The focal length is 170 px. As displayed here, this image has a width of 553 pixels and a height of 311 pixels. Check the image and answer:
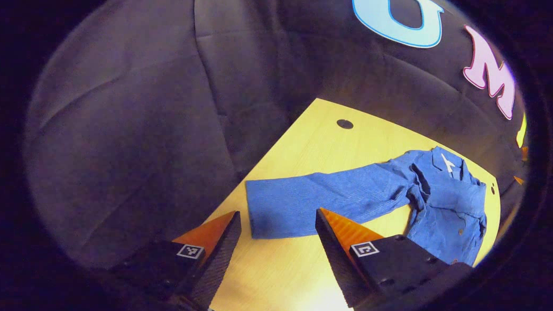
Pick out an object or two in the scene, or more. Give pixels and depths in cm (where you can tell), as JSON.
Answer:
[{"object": "yellow wooden table", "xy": [318, 142], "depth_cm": 40.7}, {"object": "blue button-up shirt", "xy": [448, 206]}, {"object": "black cloth wall", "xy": [148, 116], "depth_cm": 37.3}]

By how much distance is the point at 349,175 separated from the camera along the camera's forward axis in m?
0.335

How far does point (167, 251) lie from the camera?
64 millimetres

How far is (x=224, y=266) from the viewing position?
85mm

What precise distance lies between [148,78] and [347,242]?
53.9 centimetres

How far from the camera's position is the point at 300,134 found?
42.6 centimetres

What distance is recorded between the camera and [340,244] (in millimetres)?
86

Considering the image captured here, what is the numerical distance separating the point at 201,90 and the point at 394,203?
25.08 inches

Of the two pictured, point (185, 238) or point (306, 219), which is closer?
point (185, 238)

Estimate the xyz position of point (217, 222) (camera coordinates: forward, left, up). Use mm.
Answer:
(118, 47, -60)

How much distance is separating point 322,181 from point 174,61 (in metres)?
0.523

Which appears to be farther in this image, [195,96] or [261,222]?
[195,96]

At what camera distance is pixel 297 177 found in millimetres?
327

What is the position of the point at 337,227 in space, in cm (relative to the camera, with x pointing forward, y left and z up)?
(10.9, -4.5, -6.0)

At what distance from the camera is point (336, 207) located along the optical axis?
0.280 meters

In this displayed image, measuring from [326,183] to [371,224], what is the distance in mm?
128

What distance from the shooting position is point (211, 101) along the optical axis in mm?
530

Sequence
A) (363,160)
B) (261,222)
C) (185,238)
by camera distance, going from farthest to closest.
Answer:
1. (363,160)
2. (261,222)
3. (185,238)
